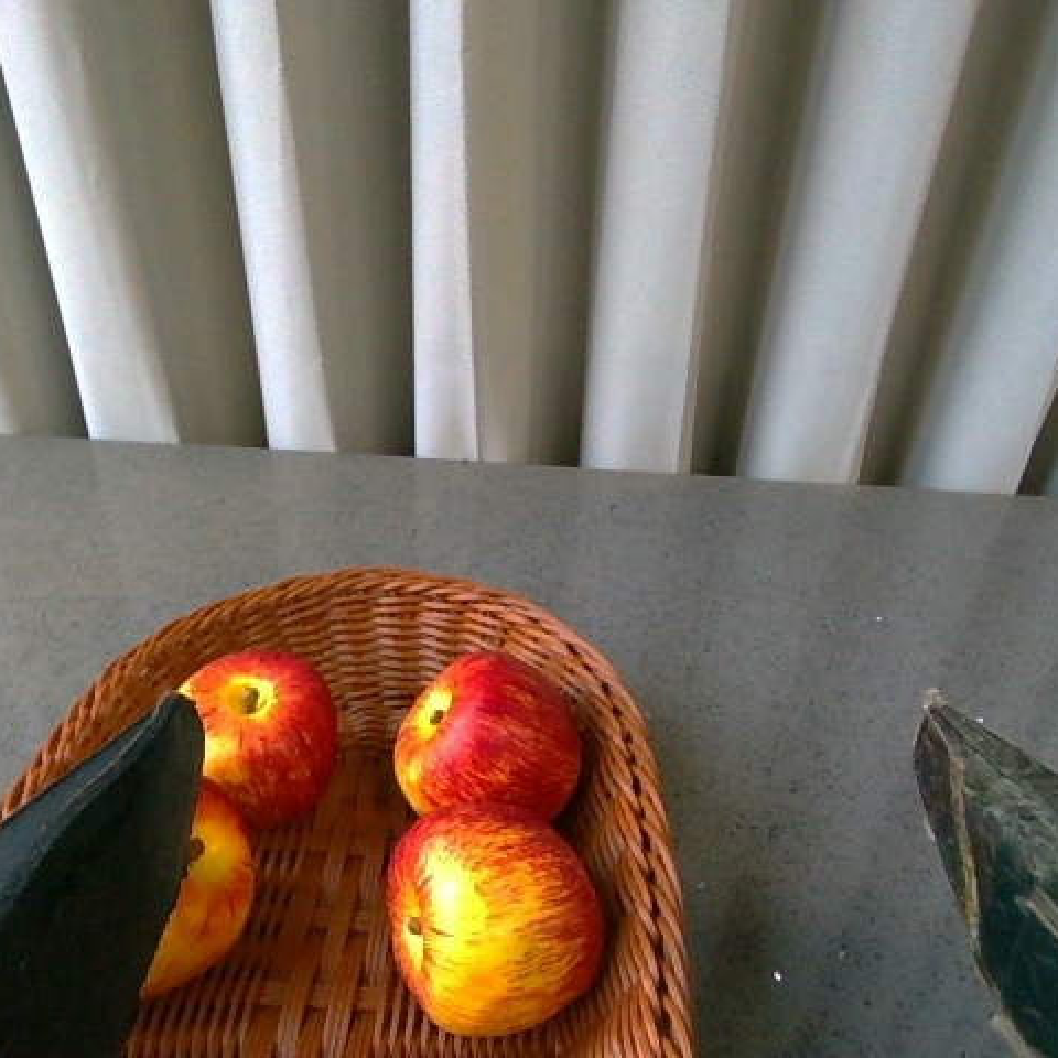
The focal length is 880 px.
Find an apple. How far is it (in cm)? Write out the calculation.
Pixel: (494, 904)
Edge pixels: (394, 948), (589, 883)
Size in pixels = sqrt((589 - 394)**2 + (948 - 883)**2) = 206 px
Real size ~ 6.6 cm
Distance from the camera = focal length * real size / size in pixels = 880 * 6.6 / 206 = 28.2 cm
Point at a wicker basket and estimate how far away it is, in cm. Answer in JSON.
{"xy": [307, 981], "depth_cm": 31.4}
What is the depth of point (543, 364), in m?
0.67
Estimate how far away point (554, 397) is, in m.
0.70
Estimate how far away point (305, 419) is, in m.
0.69
